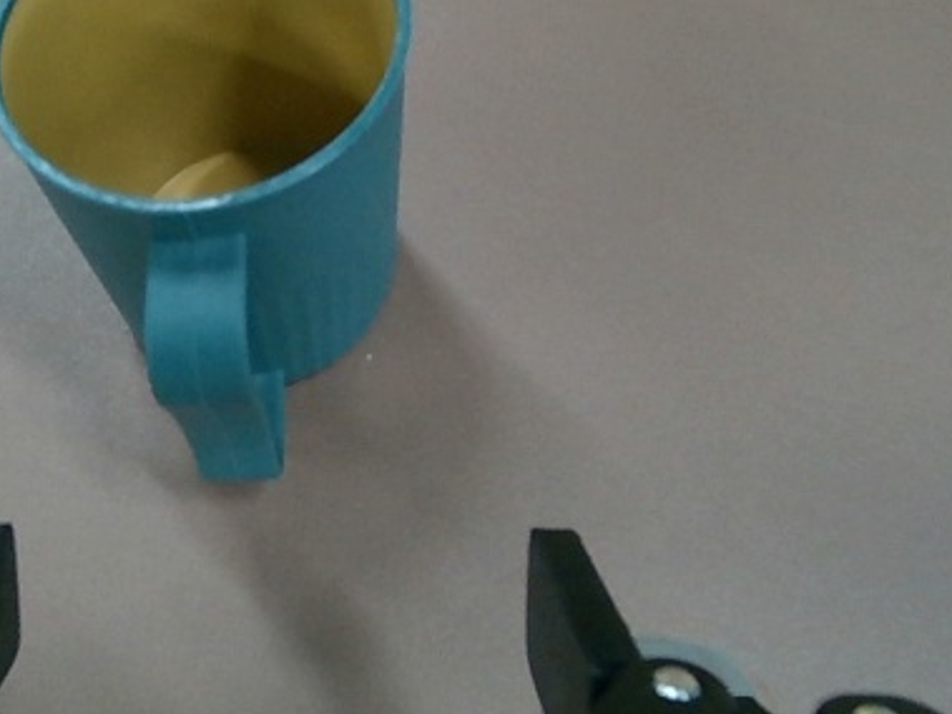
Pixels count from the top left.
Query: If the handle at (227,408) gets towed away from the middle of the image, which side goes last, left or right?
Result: Right.
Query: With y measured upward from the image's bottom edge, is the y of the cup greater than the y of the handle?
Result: Yes.
